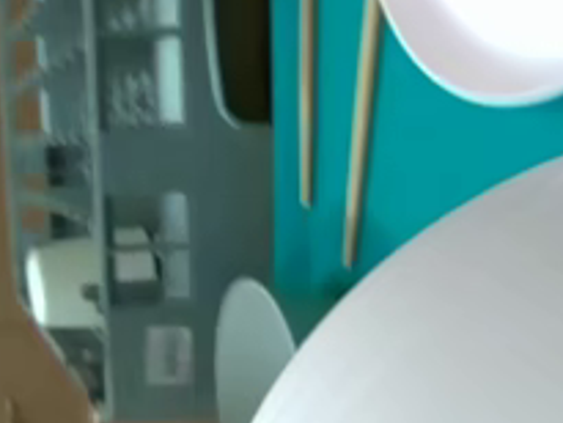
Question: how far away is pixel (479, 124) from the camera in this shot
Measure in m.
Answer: Maybe 0.340 metres.

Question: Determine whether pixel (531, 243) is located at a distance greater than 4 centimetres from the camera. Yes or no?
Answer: Yes

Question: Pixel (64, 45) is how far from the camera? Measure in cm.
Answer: Its depth is about 86.8 centimetres.

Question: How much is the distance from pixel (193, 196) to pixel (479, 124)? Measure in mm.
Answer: Estimated: 194 millimetres.

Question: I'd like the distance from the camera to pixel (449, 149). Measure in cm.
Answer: The camera is 35.8 centimetres from pixel (449, 149).

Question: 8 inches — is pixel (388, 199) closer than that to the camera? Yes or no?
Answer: No

